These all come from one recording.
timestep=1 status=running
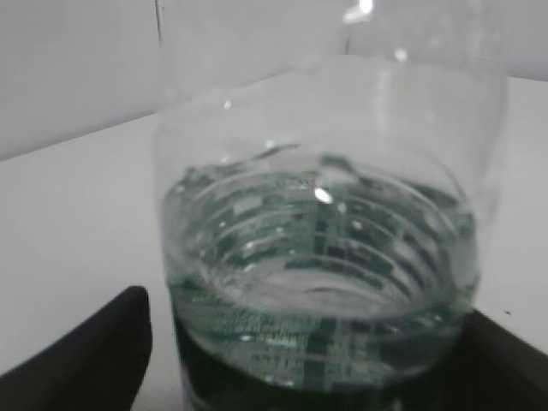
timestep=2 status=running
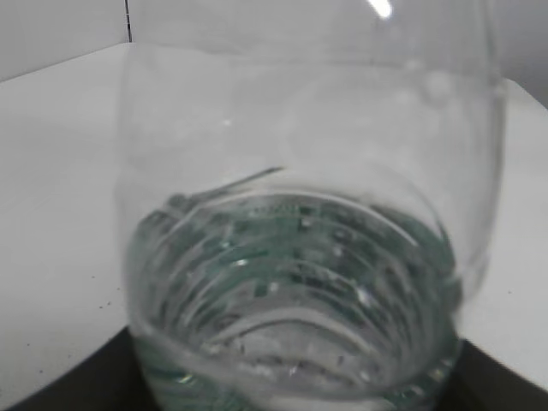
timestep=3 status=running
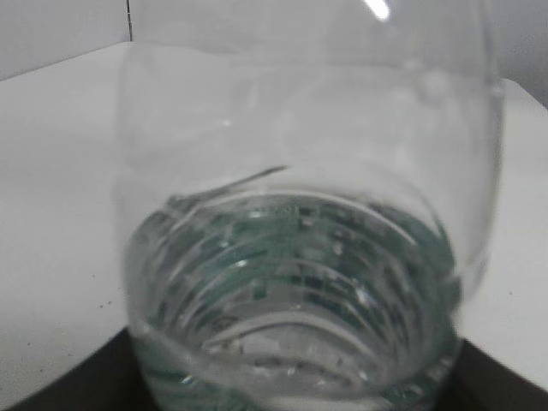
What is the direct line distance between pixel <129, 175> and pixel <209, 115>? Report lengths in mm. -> It comes to 111 millimetres.
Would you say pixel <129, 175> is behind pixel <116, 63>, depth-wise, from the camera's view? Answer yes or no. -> No.
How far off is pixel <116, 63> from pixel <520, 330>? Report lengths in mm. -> I get 526 millimetres.
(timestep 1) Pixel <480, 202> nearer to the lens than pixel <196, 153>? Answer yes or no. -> Yes.
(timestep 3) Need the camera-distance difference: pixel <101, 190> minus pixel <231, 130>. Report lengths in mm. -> Depth difference is -85 millimetres.
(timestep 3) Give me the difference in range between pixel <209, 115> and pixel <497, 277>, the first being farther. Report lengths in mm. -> 154 millimetres.
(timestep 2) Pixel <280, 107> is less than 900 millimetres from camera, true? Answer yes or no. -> Yes.
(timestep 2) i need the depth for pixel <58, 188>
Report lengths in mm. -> Its depth is about 277 millimetres.
